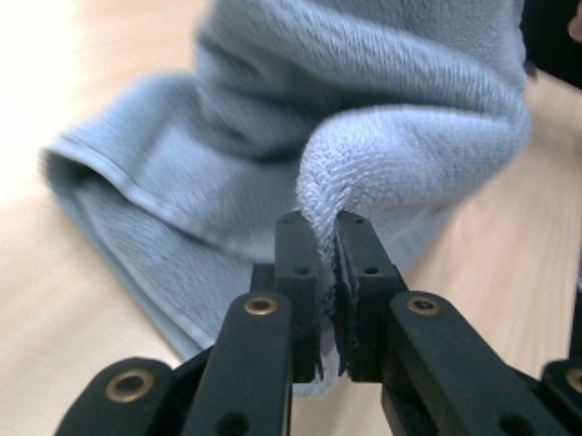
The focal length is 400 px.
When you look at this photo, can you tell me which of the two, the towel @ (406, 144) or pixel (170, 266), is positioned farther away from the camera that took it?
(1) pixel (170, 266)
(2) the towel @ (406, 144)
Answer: 1
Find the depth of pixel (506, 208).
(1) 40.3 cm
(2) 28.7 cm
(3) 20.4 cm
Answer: 2
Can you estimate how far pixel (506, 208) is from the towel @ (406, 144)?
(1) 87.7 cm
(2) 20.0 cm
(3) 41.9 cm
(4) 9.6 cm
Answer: 2
